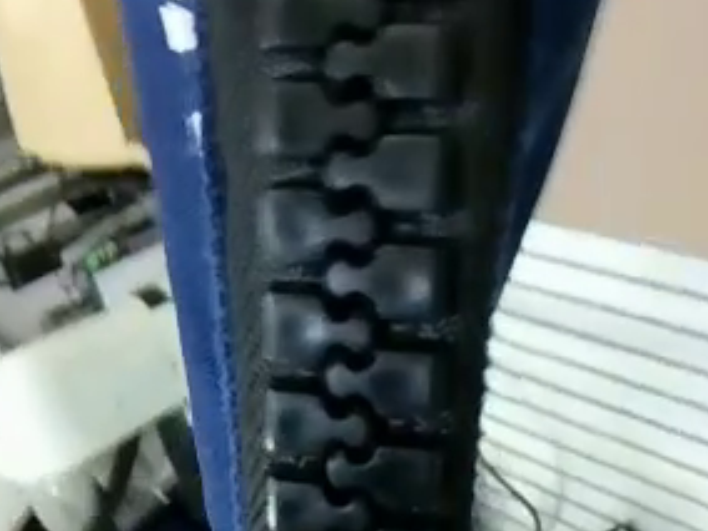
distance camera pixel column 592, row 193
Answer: 0.45 metres.
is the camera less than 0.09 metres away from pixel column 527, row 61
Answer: Yes.
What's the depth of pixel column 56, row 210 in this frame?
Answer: 2.75 metres.
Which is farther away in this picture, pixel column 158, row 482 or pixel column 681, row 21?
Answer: Pixel column 158, row 482.
